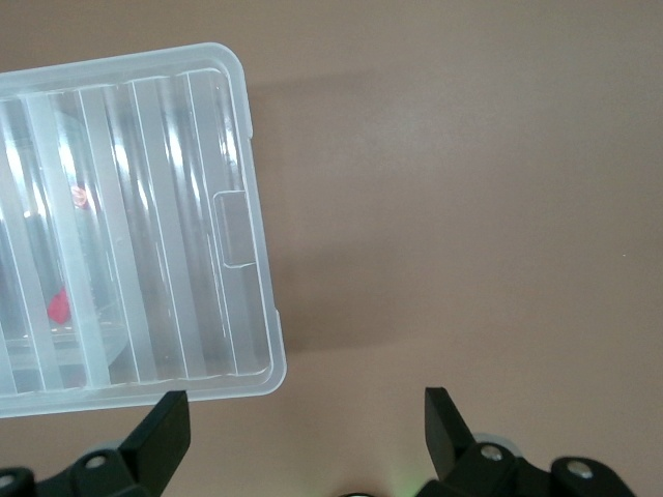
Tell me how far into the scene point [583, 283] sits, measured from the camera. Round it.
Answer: 62 cm.
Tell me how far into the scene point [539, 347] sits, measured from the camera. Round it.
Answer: 63 cm.
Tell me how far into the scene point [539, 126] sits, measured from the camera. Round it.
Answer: 58 cm.
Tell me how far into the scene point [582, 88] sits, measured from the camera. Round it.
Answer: 57 cm.
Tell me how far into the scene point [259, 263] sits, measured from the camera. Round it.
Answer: 44 cm.
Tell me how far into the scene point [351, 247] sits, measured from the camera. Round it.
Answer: 62 cm.
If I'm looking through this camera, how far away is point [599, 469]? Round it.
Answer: 9 cm.
